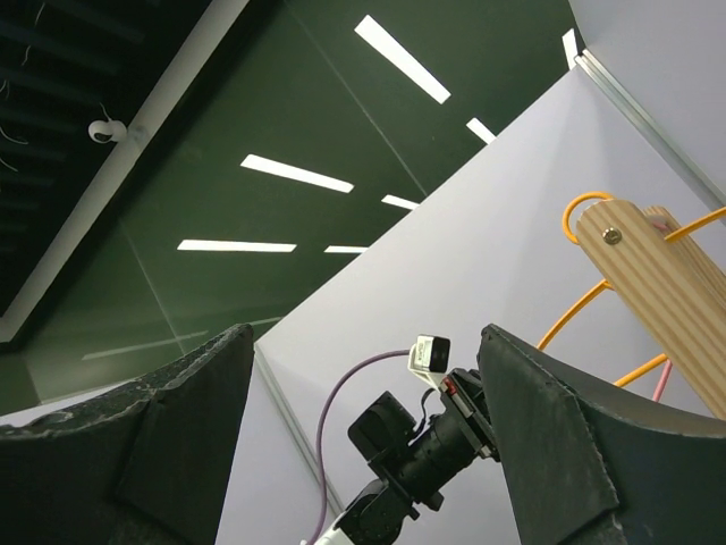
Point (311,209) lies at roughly 169 centimetres from the camera.
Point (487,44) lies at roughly 127 centimetres from the camera.
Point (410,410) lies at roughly 119 centimetres from the camera.
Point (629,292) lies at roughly 32 centimetres from the camera.
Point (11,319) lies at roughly 230 centimetres from the camera.
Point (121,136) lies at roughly 174 centimetres from the camera.
